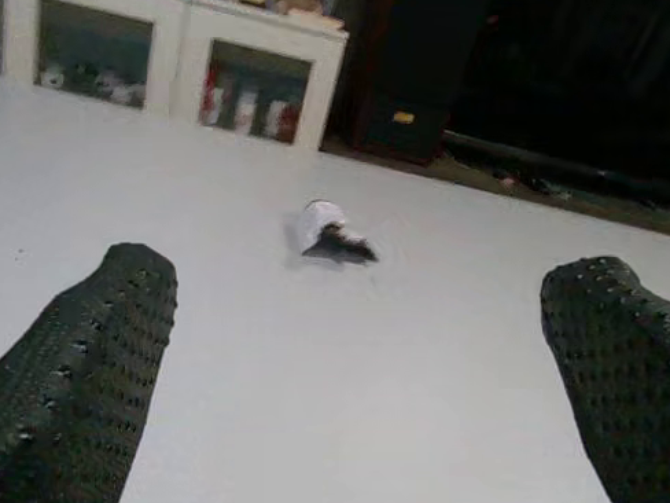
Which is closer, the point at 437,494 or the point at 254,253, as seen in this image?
the point at 437,494

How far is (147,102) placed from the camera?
118.2 centimetres

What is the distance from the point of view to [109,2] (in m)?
1.078

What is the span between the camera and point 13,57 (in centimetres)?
109.3

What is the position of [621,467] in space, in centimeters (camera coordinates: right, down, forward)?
(4.0, 3.0, 7.9)

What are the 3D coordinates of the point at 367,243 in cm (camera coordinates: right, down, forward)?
(2.9, -0.7, 50.3)

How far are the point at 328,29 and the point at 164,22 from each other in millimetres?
346

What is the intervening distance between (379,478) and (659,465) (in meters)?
0.226

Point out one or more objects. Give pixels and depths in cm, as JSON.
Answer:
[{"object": "trash", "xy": [331, 231], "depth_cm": 47.7}]

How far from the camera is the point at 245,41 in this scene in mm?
1154

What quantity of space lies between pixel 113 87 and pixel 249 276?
94.1 centimetres

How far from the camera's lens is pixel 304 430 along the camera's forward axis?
29.7 centimetres

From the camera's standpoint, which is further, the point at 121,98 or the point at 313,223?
the point at 121,98

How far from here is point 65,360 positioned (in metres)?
0.065

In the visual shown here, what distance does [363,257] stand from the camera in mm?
511

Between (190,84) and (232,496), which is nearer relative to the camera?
(232,496)

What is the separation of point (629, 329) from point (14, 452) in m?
0.080

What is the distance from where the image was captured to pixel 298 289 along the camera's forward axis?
17.01 inches
